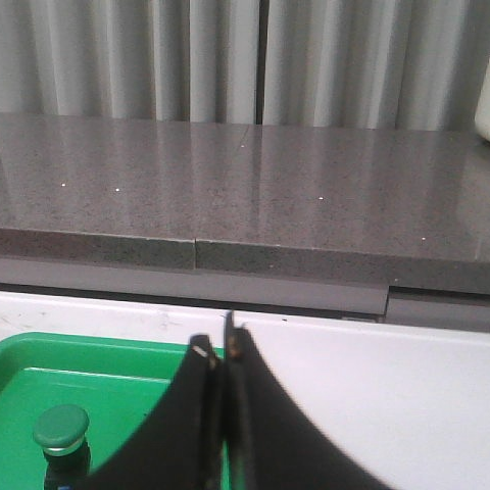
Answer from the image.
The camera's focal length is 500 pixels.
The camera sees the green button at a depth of 34.7 centimetres.
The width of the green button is 3.6 centimetres.
